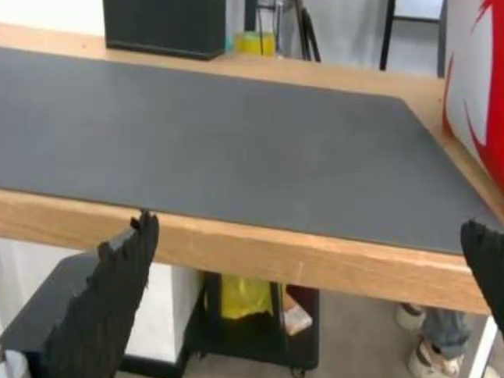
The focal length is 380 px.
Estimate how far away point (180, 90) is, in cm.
49.4
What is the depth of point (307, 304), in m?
1.46
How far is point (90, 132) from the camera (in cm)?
35.0
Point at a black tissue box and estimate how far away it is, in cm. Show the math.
Location: (159, 17)
Edges: (104, 12), (224, 24)
Size in pixels = √((224 - 104)² + (24 - 12)²) = 121 px
Real size ≈ 22.1 cm
Depth = focal length × real size / size in pixels = 380 × 22.1 / 121 = 69.4 cm
